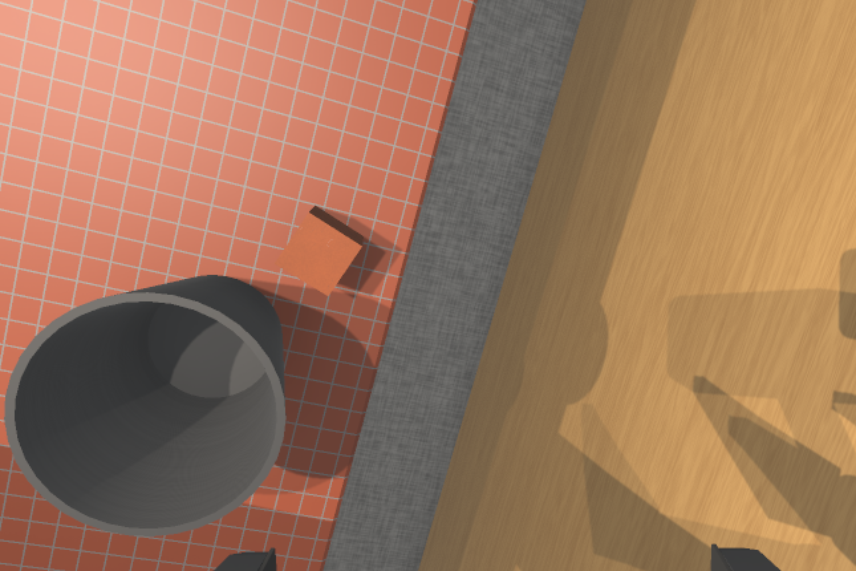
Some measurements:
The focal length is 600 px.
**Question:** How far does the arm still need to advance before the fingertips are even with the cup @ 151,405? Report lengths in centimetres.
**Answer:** 15.1

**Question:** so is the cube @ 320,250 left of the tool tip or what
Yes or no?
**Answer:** Yes

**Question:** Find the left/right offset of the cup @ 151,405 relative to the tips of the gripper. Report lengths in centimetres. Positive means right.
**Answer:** -14.7

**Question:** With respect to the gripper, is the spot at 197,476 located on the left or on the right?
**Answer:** left

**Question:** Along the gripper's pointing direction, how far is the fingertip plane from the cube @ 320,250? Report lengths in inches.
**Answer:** 6.2

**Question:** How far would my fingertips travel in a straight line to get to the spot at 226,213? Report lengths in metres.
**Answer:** 0.217

